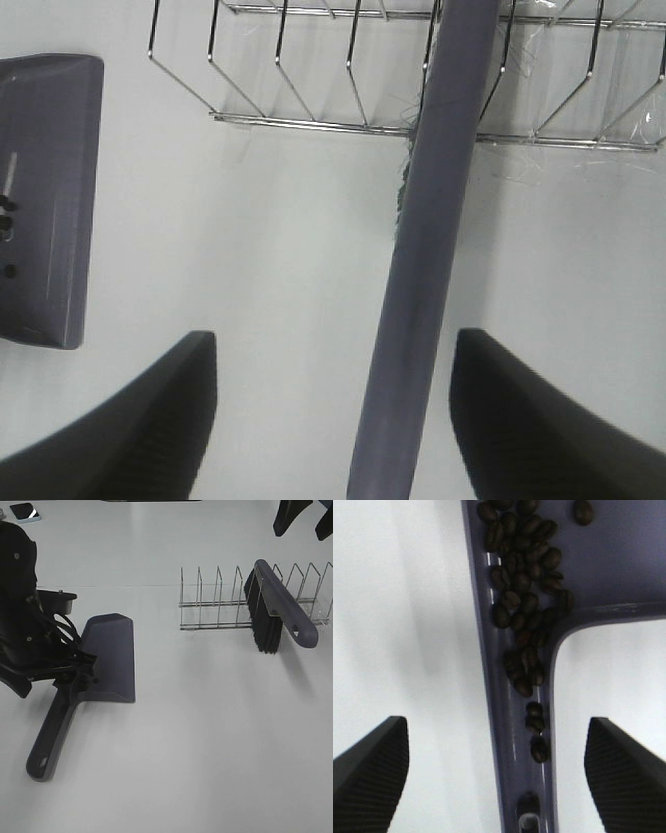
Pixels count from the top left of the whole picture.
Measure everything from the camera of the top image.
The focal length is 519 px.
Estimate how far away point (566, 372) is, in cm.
34.4
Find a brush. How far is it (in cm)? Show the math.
Pixel: (432, 262)
Edges: (395, 244), (453, 255)
Size in the image = sqrt((453 - 395)^2 + (255 - 244)^2) = 59 px
True size ≈ 2.6 cm
Depth = focal length * true size / size in the image = 519 * 2.6 / 59 = 22.9 cm
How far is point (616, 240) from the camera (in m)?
0.34
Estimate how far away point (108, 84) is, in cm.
40.0
